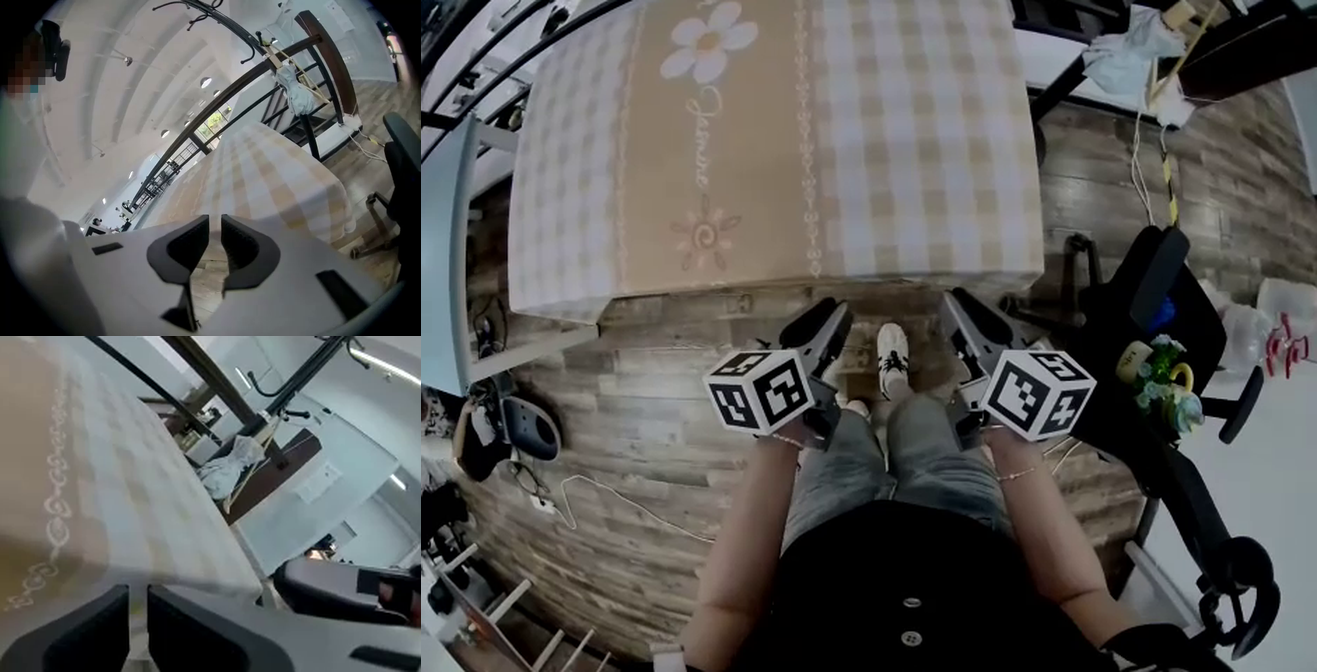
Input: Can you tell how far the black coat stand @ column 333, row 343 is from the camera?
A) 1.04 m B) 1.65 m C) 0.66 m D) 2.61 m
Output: C) 0.66 m
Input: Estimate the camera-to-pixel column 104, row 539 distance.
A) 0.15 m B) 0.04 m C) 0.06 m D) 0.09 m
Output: A) 0.15 m
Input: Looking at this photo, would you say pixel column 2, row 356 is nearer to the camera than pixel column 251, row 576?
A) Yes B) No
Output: A) Yes
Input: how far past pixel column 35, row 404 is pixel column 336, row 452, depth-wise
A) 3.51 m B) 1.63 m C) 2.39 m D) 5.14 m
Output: A) 3.51 m
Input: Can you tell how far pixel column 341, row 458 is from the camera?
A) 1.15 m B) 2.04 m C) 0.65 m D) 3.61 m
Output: D) 3.61 m
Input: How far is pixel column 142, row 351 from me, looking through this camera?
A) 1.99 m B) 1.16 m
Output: A) 1.99 m
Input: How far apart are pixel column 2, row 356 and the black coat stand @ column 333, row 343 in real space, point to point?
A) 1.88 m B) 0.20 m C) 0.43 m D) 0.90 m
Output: D) 0.90 m
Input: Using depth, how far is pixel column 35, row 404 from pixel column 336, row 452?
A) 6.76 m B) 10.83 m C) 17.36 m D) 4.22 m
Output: D) 4.22 m
